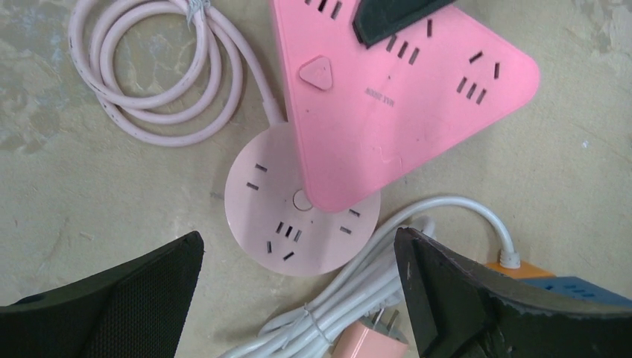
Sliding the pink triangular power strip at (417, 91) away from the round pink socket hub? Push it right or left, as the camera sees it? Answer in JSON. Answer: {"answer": "right"}
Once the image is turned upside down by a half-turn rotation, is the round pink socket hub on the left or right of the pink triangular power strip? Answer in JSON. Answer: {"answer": "right"}
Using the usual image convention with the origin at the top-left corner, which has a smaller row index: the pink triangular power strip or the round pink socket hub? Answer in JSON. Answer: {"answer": "the pink triangular power strip"}
